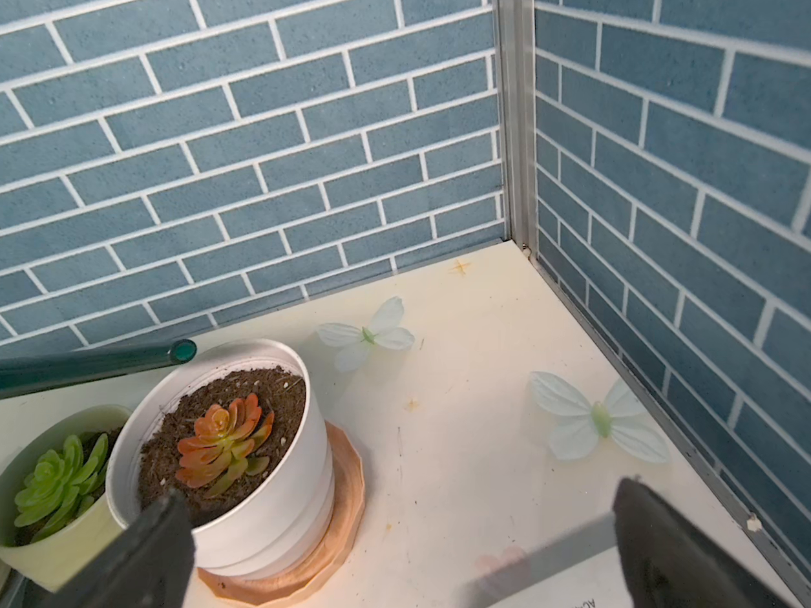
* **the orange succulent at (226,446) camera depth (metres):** 0.28
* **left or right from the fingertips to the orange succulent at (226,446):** left
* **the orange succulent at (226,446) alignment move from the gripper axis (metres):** left by 0.11, down by 0.14
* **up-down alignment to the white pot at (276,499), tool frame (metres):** down by 0.14
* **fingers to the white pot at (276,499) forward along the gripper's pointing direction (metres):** 0.10
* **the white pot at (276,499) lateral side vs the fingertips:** left
